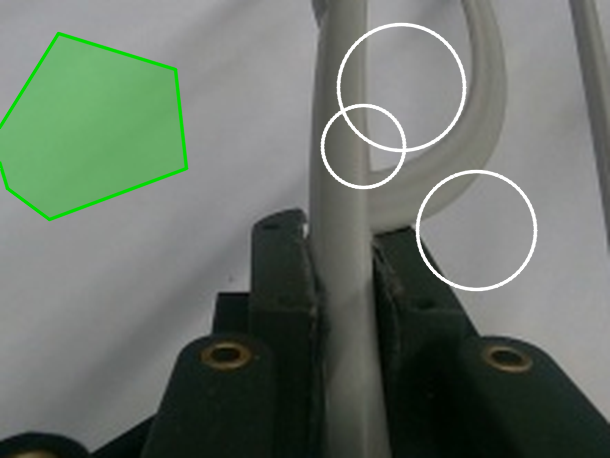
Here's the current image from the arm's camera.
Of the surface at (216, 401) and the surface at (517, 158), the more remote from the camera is the surface at (517, 158).
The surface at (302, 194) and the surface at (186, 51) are 3.2 inches apart.
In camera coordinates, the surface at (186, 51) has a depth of 9.4 inches.
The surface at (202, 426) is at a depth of 2.4 inches.
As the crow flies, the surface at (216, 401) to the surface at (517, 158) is 8.0 inches.
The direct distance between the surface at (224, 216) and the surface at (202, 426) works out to 5.7 inches.
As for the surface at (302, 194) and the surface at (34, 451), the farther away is the surface at (302, 194).
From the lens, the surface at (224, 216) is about 8.0 inches away.
